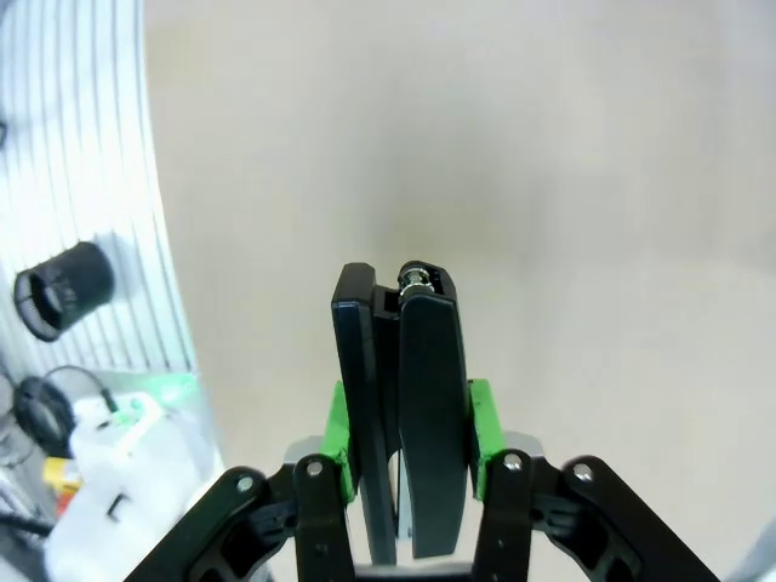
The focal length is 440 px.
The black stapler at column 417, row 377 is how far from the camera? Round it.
0.12 m.
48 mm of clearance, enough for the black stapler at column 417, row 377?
Yes.
